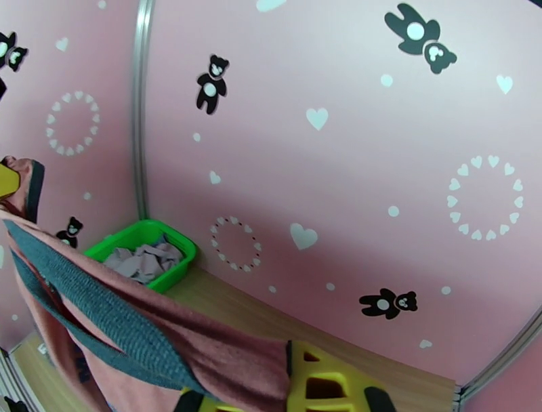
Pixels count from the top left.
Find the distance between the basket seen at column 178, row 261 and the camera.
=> The basket seen at column 178, row 261 sits about 0.784 meters away.
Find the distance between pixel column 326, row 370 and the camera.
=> Pixel column 326, row 370 sits about 0.070 meters away.
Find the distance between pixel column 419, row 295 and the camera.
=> Pixel column 419, row 295 sits about 0.566 meters away.
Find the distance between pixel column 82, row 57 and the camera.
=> Pixel column 82, row 57 sits about 0.487 meters away.
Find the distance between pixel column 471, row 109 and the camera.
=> Pixel column 471, row 109 sits about 0.381 meters away.
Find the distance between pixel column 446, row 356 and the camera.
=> Pixel column 446, row 356 sits about 0.586 meters away.
